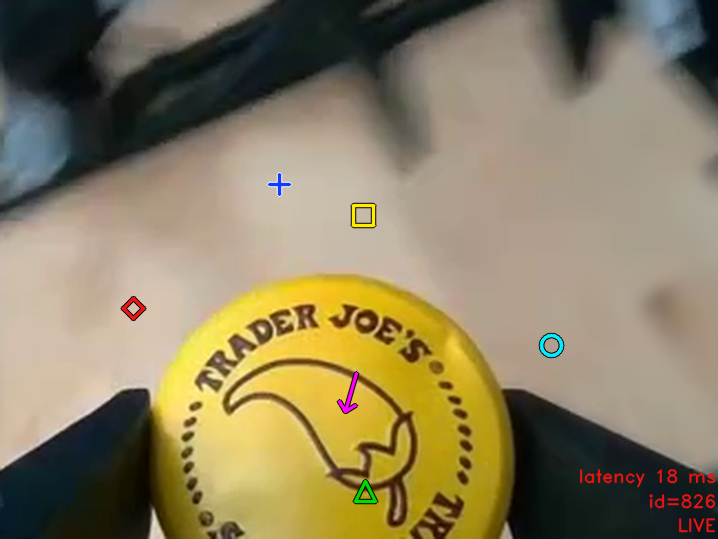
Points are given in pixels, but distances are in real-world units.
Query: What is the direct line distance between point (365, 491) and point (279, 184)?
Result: 0.418 meters
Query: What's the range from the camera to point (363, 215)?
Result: 0.466 meters
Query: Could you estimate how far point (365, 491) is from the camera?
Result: 0.087 meters
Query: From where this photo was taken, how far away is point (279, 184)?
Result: 0.492 meters
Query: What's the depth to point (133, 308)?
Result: 0.463 meters
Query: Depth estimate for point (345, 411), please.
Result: 0.091 meters
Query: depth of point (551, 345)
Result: 0.401 meters
